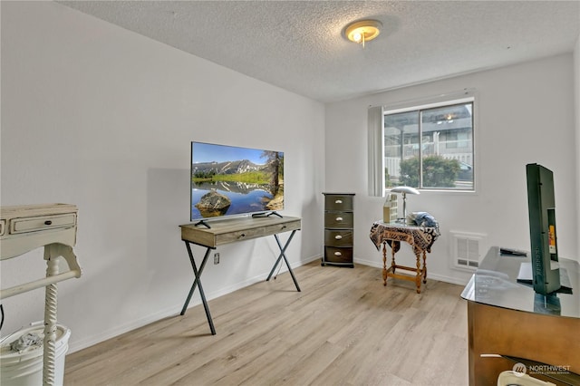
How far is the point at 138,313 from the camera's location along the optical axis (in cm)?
246

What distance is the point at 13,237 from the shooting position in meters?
1.18

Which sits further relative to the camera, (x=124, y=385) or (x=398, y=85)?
(x=398, y=85)

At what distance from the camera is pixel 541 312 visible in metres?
1.05

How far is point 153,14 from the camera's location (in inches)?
85.2

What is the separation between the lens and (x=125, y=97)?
7.79ft

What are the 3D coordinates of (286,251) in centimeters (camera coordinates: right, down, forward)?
(-5, 83, 401)

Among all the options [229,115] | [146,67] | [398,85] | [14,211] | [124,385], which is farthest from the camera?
[398,85]

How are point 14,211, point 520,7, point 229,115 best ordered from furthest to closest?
point 229,115 → point 520,7 → point 14,211

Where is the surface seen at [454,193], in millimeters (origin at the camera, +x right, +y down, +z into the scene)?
(2040, 6, 3484)

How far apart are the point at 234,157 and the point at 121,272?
4.70ft

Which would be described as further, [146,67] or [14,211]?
[146,67]

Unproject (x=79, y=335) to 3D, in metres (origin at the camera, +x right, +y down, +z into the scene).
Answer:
(-1.58, 1.07, 2.11)

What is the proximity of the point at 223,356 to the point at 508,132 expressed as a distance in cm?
364

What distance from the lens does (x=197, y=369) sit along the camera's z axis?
1.90 metres

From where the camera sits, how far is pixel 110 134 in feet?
7.50

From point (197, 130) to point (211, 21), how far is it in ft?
3.34

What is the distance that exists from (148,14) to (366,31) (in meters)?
1.73

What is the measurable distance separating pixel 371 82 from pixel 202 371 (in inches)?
140

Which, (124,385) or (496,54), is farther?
(496,54)

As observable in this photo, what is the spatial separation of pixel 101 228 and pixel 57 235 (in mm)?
1028

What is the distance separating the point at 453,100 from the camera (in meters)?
3.49

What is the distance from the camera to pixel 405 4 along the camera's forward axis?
2027 millimetres
